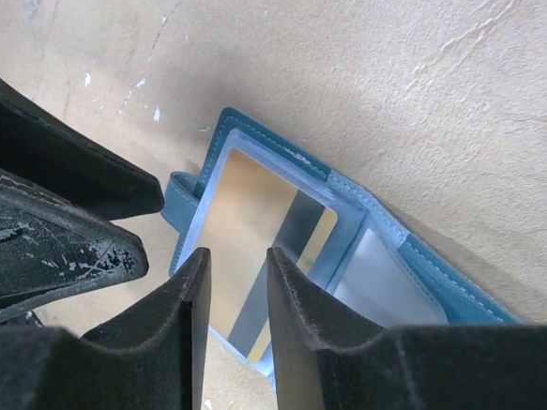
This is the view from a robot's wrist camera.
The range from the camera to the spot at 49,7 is twenty-seven centimetres.
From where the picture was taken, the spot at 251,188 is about seventeen centimetres away.
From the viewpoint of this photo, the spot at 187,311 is nine centimetres away.
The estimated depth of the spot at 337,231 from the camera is fifteen centimetres.
